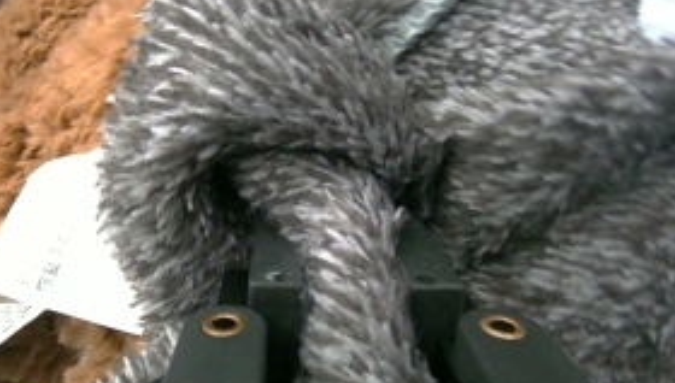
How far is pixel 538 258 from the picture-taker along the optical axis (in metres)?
0.102

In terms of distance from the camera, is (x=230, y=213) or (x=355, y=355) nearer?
(x=355, y=355)

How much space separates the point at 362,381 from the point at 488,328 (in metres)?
0.018

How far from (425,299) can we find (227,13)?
5.6cm

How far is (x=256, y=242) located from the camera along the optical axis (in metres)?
0.085

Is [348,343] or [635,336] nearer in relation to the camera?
[348,343]

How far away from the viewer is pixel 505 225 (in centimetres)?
9.9

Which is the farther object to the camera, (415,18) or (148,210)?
(415,18)

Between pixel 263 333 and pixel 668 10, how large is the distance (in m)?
0.314

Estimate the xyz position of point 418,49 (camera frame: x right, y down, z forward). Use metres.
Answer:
(0.016, -0.029, 0.110)

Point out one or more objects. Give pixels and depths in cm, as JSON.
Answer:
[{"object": "grey fuzzy scarf", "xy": [348, 275], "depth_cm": 7.9}]

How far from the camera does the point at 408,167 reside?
0.097 m

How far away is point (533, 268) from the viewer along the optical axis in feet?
0.334

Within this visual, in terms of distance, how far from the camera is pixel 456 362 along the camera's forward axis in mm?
73

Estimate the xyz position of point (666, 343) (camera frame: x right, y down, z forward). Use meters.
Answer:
(0.059, 0.027, 0.100)

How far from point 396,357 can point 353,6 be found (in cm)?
6.4

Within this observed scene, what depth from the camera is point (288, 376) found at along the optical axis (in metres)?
0.075

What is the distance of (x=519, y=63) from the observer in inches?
4.08
